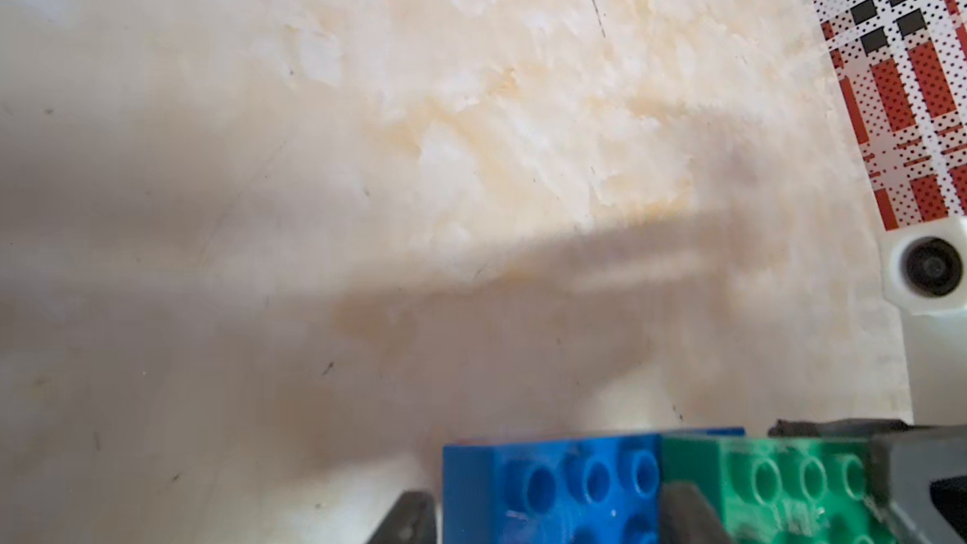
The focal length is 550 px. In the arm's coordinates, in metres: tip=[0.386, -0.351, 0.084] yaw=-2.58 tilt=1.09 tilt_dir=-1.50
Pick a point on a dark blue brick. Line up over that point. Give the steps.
Dark blue brick: pixel (550, 542)
Going straight down, the gripper lands at: (500, 512)
Gap right in the image ~ 0.012 m
Gap up in the image ~ -0.005 m
Image right, in the arm's axes = (cos(yaw), sin(yaw)) = (cos(-2.58), sin(-2.58)) = (-0.846, -0.533)
Image up, in the arm's axes = (-sin(yaw), cos(yaw)) = (0.533, -0.846)
Move = gap right * image right + gap up * image up = 0.012 * (-0.846, -0.533) + (-0.005) * (0.533, -0.846) = (-0.013, -0.002) m
New position = tip + move = (0.386, -0.351) + (-0.013, -0.002) = (0.373, -0.353) m
Distance to move = sqrt((-0.013)**2 + (-0.002)**2) = 0.013 m
Lined up already (within 0.02 m)? 0.013 < 0.02, so yes
